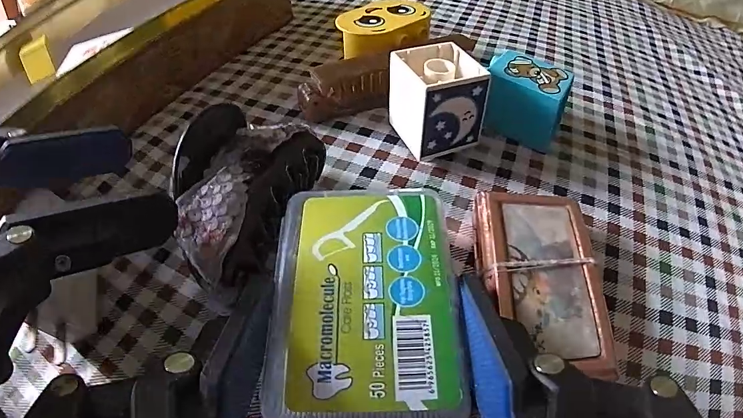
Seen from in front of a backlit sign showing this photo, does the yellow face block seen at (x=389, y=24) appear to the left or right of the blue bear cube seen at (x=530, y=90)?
left
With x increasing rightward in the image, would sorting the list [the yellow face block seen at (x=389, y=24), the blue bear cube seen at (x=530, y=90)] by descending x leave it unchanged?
no
